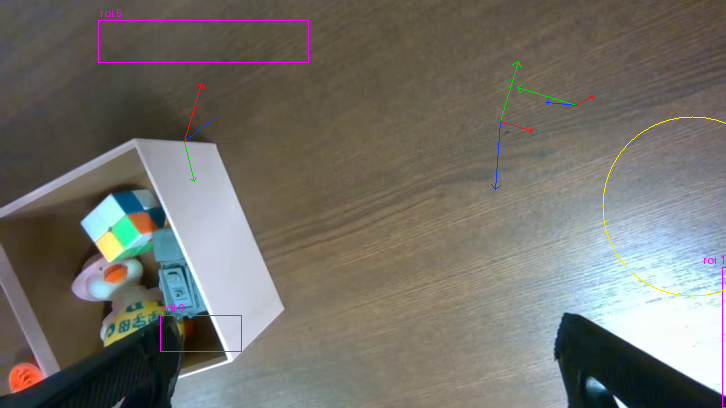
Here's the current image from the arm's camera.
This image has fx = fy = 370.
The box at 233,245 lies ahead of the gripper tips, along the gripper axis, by 21.6 cm.
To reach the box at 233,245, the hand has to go left.
